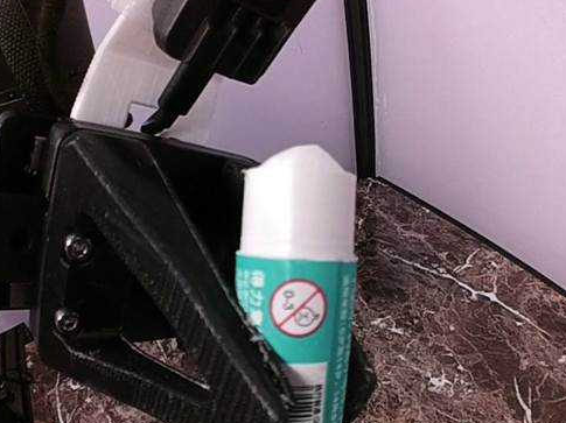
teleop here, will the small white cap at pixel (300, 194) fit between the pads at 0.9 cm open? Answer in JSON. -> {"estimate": false}
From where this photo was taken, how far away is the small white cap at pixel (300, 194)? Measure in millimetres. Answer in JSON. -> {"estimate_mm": 68}
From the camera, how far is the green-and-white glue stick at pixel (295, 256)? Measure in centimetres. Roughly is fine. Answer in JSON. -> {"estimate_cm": 7}
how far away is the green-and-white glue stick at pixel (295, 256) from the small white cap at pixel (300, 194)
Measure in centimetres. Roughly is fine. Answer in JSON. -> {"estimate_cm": 1}
